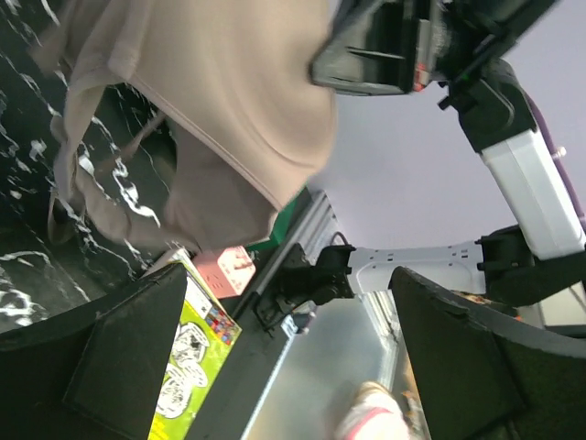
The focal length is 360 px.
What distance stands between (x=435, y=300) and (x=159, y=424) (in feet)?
1.174

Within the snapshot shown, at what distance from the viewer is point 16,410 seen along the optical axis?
0.198 feet

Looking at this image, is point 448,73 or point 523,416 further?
point 448,73

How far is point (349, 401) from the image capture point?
0.788m

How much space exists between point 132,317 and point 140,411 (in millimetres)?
30

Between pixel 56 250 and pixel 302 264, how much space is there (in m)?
0.452

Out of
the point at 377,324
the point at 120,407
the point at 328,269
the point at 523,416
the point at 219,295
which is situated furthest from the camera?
the point at 377,324

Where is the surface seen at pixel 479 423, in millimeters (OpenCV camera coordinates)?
(42, 46, 80)

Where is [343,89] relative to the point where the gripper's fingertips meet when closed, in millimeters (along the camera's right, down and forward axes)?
(35, -109, 91)

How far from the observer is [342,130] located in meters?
0.803

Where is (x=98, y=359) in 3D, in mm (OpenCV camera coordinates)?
(-45, 31, 81)

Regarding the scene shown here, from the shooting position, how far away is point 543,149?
1.141ft

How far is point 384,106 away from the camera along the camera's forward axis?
0.746 meters

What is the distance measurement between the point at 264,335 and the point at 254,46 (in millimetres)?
497

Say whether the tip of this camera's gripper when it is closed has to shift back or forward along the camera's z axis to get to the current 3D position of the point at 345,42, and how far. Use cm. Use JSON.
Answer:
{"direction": "forward", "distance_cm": 7.6}

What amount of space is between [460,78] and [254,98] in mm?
229

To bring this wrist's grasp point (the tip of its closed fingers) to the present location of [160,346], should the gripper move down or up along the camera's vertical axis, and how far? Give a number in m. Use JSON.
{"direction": "down", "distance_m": 0.022}

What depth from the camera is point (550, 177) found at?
1.183 ft

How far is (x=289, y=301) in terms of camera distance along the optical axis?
0.635 meters

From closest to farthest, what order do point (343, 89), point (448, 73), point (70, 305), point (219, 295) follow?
point (343, 89)
point (448, 73)
point (70, 305)
point (219, 295)

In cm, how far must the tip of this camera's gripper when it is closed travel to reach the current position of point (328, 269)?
43.8

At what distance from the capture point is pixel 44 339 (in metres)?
0.067

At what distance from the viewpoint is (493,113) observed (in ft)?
1.057

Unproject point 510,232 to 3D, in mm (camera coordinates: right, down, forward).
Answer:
(289, 12, 473)

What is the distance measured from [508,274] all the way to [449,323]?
0.419 meters

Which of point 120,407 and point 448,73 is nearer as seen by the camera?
point 120,407
